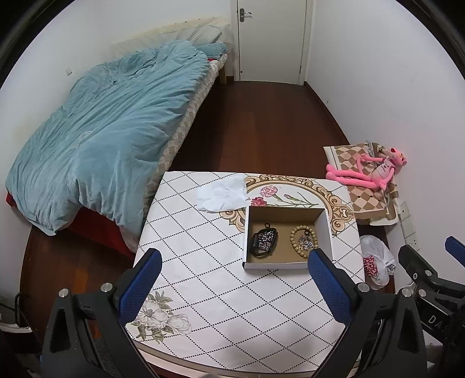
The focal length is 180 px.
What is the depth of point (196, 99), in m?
0.835
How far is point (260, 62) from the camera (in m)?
1.747
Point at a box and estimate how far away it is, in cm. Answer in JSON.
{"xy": [281, 218], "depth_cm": 40.3}
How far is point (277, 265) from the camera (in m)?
0.311
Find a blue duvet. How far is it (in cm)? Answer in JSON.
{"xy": [94, 155], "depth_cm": 35.4}
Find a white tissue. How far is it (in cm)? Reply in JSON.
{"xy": [225, 194], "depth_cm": 46.2}
